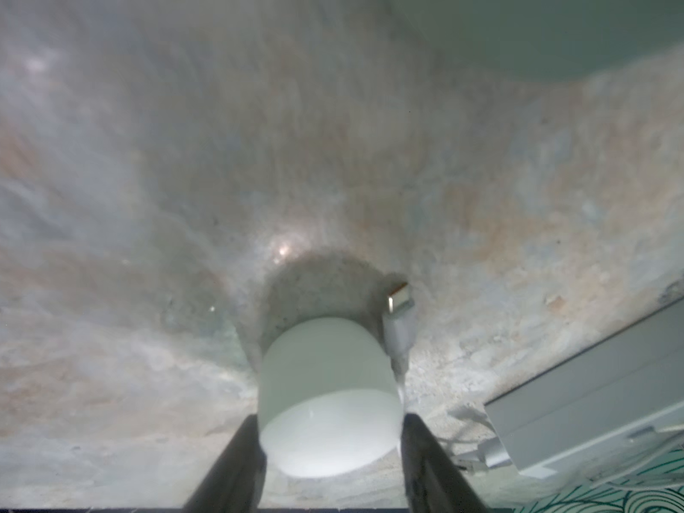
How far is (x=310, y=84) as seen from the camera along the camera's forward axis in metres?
0.05

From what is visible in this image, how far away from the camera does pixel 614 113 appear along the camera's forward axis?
6.8 centimetres

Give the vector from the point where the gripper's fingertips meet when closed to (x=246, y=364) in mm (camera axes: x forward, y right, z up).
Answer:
(2, -29, 18)

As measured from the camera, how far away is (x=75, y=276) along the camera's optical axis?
0.06 meters

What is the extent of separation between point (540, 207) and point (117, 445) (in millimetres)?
173

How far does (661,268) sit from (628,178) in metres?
0.06

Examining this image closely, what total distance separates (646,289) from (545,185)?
0.09 m

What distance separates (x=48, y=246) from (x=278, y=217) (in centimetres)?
4.8

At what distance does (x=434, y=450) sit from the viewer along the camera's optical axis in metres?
0.07

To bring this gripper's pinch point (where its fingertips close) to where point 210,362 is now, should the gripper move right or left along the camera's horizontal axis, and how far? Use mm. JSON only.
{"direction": "left", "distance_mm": 39}

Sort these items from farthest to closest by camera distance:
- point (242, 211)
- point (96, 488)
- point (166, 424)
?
point (96, 488), point (166, 424), point (242, 211)

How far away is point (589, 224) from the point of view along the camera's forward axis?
0.294ft

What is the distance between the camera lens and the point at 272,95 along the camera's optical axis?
5.1 centimetres

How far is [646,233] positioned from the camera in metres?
0.10

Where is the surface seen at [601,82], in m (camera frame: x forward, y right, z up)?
(0.063, 0.054, 0.034)

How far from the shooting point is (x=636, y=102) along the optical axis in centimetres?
6.8

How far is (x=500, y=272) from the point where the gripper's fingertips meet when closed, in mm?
72

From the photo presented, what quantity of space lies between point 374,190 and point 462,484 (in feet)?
0.21

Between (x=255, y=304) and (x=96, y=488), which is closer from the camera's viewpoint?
(x=255, y=304)

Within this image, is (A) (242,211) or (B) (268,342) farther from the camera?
(B) (268,342)

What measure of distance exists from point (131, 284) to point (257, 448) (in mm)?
54

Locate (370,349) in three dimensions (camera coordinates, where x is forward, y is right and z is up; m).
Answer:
(0.083, 0.008, -0.025)

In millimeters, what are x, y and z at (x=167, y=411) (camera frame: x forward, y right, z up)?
(105, -66, -55)

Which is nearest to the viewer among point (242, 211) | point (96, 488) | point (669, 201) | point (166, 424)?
point (242, 211)

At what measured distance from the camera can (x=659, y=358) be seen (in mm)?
128

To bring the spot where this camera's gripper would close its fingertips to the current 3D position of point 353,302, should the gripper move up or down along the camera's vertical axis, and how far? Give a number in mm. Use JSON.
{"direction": "up", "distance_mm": 39}
